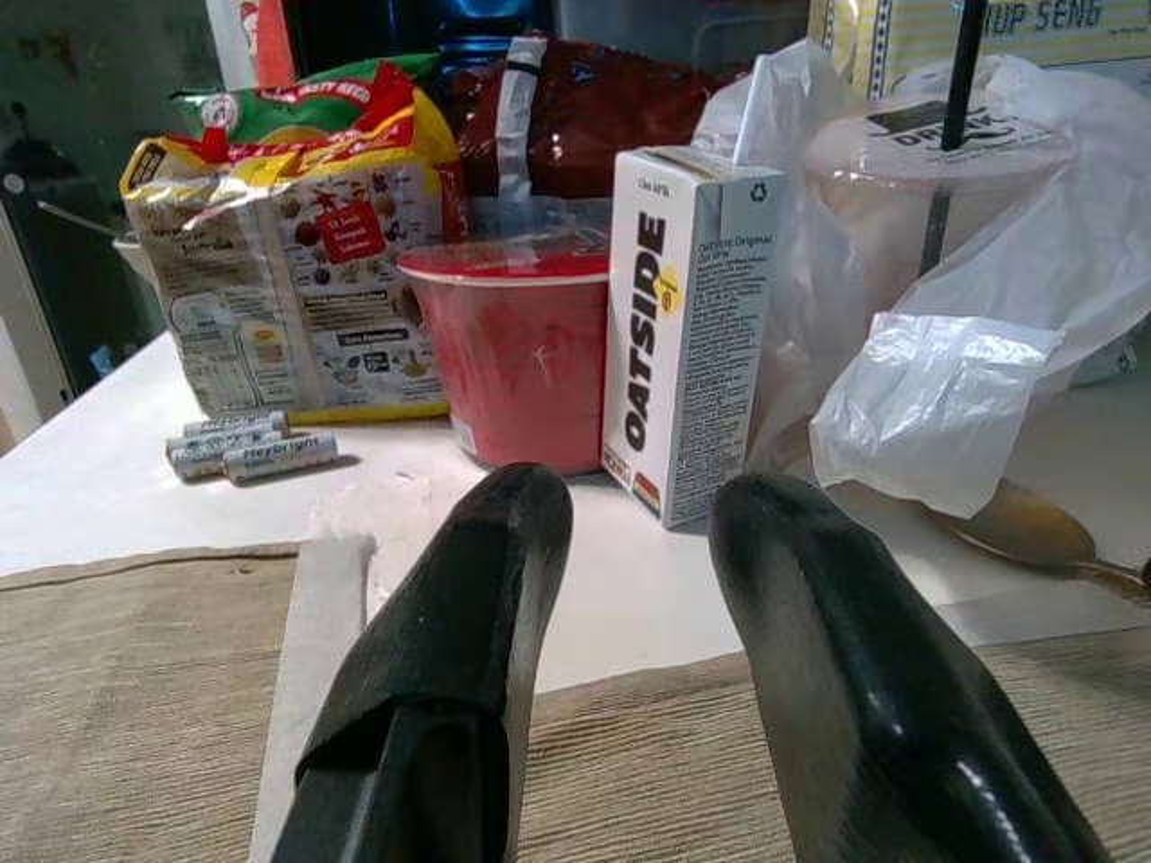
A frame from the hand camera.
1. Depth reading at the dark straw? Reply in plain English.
The dark straw is at a depth of 21.1 centimeters.
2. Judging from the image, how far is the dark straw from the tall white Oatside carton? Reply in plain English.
The dark straw and the tall white Oatside carton sit about 10.8 centimeters from each other.
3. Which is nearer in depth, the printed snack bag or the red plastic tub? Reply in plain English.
From the camera's viewpoint, the closer of the printed snack bag and the red plastic tub is the red plastic tub.
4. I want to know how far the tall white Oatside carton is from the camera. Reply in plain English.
In this image, the depth of the tall white Oatside carton is roughly 22.3 centimeters.
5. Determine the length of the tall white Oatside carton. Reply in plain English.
In real life, the tall white Oatside carton is about 12.4 centimeters long.
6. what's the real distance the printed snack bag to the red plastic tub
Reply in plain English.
The Euclidean distance from the printed snack bag to the red plastic tub measures 13.6 centimeters.
